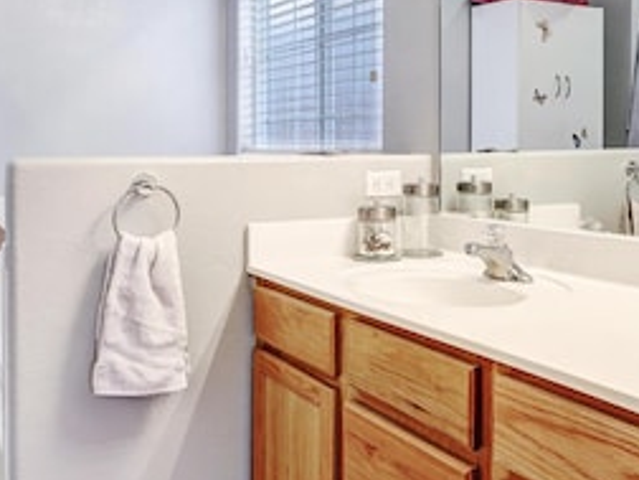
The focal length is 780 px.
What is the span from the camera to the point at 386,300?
1.53m

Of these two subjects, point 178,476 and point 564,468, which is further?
point 178,476

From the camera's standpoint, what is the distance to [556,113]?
1.86 meters

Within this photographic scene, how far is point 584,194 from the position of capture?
1773mm

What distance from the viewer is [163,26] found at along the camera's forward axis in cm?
338

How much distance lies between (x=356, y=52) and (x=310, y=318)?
50.2 inches

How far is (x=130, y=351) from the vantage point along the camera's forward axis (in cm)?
181

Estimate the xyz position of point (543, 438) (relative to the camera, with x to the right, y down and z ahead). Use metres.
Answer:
(0.32, 0.27, 1.11)

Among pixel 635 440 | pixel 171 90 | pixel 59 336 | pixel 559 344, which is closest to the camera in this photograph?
pixel 635 440

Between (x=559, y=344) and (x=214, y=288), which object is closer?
(x=559, y=344)

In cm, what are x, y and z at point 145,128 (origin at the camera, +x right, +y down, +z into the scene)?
(-75, -50, 341)

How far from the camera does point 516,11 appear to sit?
1941mm

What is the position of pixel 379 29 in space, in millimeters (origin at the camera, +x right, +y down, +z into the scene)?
(201, -704, 2505)

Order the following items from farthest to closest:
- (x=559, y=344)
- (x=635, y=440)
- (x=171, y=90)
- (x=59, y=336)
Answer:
(x=171, y=90) → (x=59, y=336) → (x=559, y=344) → (x=635, y=440)

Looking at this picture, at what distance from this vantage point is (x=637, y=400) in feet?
3.06

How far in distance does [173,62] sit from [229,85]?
0.27 m

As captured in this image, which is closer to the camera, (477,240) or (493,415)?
(493,415)

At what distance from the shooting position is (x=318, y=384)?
1.70m

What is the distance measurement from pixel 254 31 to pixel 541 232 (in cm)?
193

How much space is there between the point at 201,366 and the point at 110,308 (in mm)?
299

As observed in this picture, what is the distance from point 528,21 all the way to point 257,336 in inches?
41.5

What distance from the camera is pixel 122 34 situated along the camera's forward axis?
130 inches

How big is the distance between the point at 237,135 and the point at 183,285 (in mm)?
1735
